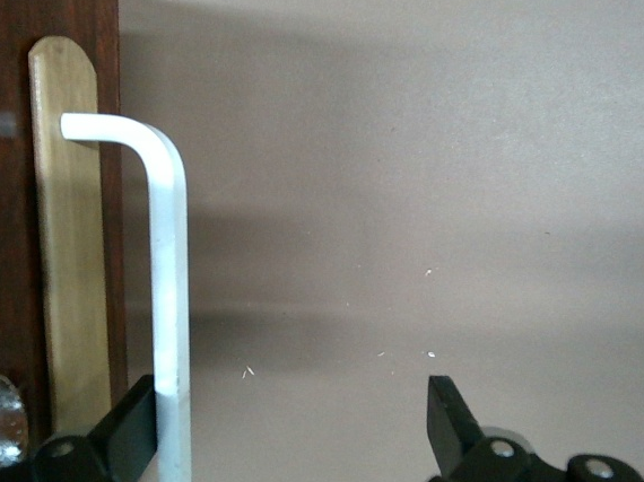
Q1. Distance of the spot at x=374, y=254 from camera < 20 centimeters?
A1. No

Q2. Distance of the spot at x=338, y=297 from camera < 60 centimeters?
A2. Yes

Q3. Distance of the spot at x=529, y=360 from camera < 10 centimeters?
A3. No

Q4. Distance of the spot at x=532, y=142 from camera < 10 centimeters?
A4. No

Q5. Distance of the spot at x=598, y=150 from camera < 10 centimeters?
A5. No

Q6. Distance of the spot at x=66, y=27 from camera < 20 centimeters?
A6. Yes

